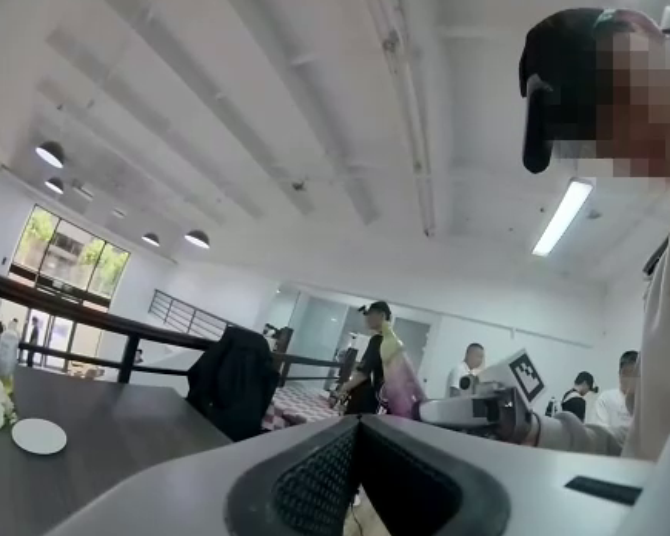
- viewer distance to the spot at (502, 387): 21 cm.
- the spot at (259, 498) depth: 4 cm.
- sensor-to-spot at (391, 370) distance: 24 cm.
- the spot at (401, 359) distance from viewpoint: 24 cm.
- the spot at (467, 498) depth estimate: 4 cm.
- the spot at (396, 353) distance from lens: 25 cm.
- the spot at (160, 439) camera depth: 54 cm.
